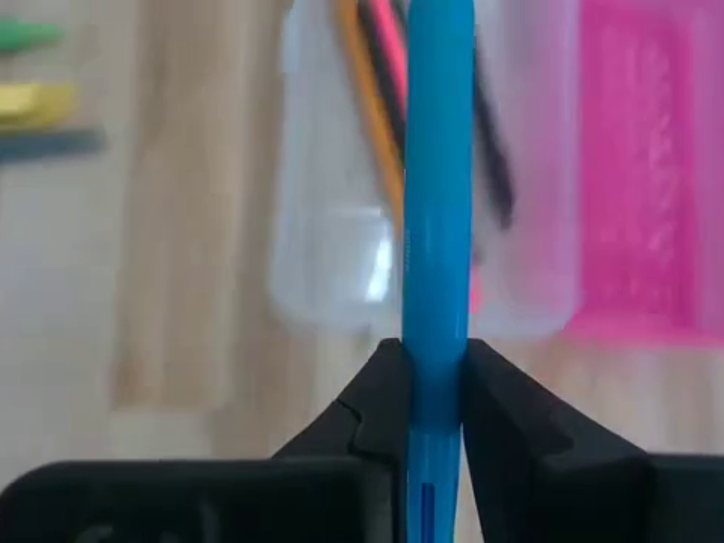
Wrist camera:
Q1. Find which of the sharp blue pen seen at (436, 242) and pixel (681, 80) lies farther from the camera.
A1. It's pixel (681, 80).

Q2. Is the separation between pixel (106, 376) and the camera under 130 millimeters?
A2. no

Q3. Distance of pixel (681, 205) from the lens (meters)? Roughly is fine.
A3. The camera is 0.29 meters from pixel (681, 205).

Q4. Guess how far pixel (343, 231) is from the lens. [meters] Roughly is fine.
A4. It's about 0.22 meters away.

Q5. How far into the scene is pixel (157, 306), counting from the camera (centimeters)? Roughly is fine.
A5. Its depth is about 20 centimeters.

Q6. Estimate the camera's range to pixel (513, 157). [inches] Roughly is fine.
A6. Looks like 10 inches.

